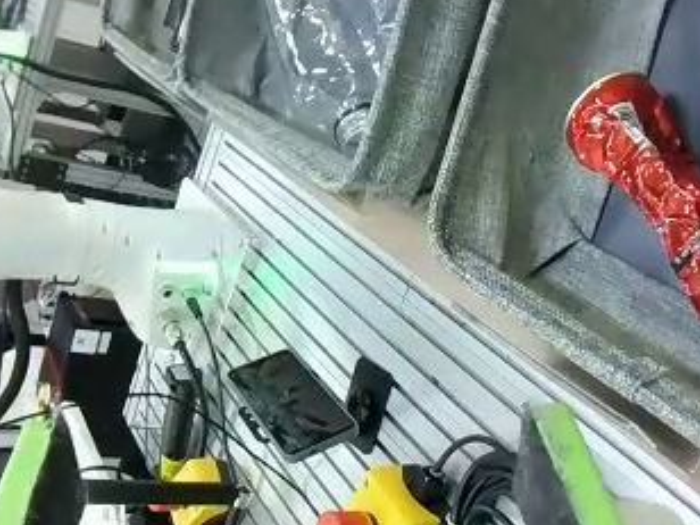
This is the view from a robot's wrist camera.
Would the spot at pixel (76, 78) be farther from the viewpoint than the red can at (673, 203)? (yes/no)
Yes
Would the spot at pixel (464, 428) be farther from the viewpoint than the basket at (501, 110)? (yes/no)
Yes
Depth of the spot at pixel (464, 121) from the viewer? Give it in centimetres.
It's 40.2 centimetres away.
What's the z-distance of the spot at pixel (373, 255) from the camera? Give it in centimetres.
I'd say 81.8 centimetres.
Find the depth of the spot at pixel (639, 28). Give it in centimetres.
Close to 40.8 centimetres.
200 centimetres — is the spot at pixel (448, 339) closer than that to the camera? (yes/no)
Yes
